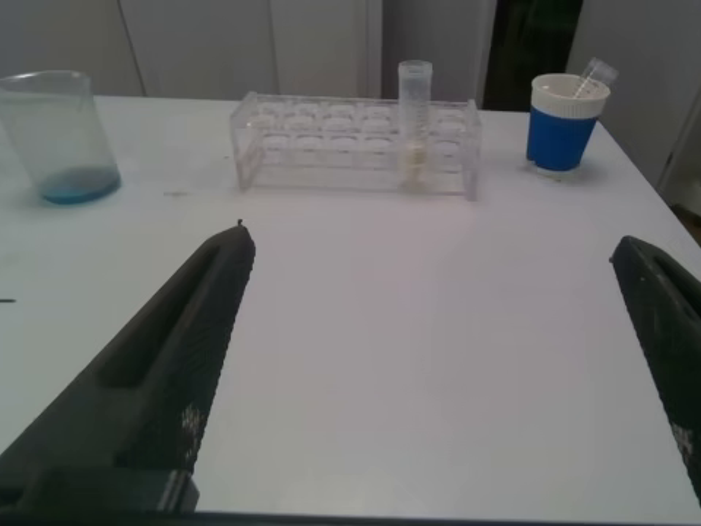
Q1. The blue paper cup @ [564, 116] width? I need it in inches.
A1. 2.5 inches

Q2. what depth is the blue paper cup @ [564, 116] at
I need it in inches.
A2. 18.6 inches

